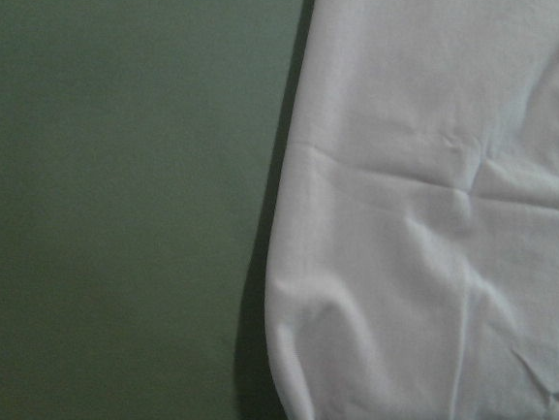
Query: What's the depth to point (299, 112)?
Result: Approximately 174 millimetres.
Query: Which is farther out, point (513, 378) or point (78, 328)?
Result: Point (513, 378).
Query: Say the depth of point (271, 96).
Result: Approximately 175 millimetres.
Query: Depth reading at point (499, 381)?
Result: Approximately 172 millimetres.
